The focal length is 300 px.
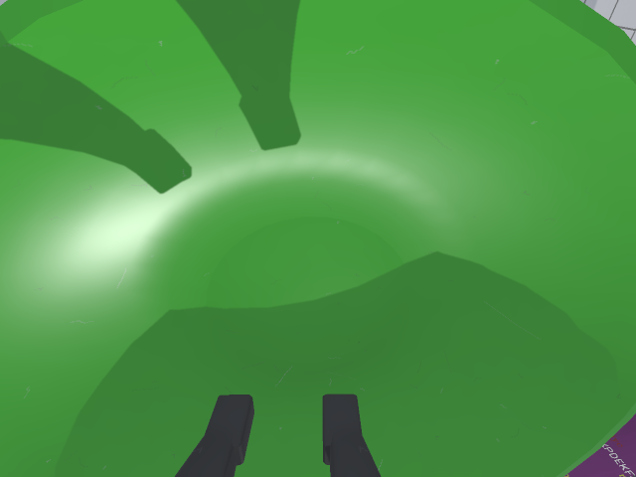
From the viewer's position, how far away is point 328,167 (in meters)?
0.089

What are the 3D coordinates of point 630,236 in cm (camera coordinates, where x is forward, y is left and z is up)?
(7.3, -7.7, 0.1)

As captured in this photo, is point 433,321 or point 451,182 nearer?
point 451,182

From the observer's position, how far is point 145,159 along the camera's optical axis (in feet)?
0.238

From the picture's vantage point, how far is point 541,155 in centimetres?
7.1

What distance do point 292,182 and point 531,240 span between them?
7.6cm

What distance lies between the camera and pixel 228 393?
0.131m

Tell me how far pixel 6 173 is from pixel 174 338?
78mm

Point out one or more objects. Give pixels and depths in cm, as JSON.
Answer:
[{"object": "bowl", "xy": [315, 233], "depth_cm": 10.3}]

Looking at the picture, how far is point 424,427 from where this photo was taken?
5.25 inches

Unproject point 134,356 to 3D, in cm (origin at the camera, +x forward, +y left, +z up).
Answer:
(10.9, 6.7, -4.3)

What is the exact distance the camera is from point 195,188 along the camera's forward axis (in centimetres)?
8.6

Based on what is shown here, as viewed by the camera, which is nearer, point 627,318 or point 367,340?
point 627,318

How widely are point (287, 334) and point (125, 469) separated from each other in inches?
2.97

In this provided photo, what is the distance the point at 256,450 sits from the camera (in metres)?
0.134

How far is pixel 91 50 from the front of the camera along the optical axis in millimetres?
45

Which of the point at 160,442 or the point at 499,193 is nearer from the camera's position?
the point at 499,193

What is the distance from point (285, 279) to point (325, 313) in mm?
23
